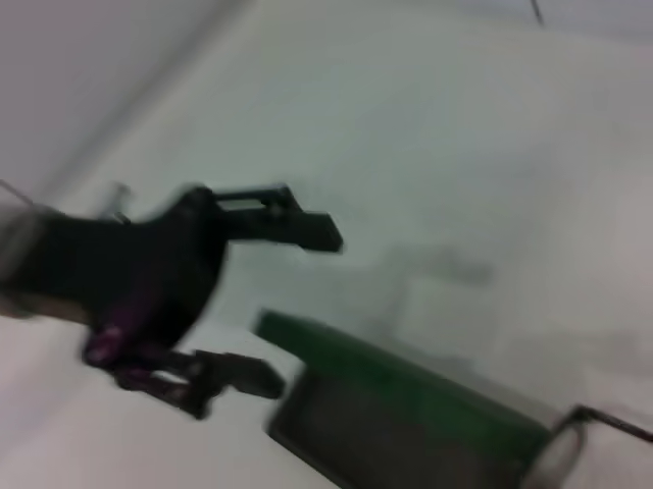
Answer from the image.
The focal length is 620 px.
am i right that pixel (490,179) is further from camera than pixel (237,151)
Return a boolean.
False
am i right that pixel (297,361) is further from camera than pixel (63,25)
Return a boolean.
False
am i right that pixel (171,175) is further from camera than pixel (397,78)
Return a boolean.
True
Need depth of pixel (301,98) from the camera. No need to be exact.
About 56 centimetres
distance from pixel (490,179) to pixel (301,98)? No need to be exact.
About 21 centimetres
